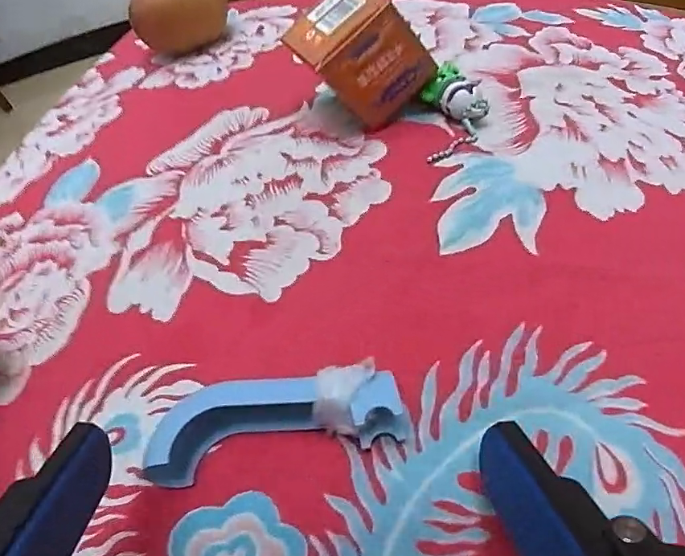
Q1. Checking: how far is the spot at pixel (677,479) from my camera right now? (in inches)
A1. 4.4 in.

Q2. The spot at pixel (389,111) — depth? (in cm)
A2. 21.8 cm.

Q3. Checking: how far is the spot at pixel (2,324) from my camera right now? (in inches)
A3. 7.0 in.

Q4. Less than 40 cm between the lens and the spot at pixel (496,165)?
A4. Yes.

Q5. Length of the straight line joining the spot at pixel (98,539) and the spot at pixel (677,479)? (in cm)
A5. 17.2 cm.

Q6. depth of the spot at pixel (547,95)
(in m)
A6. 0.231 m.

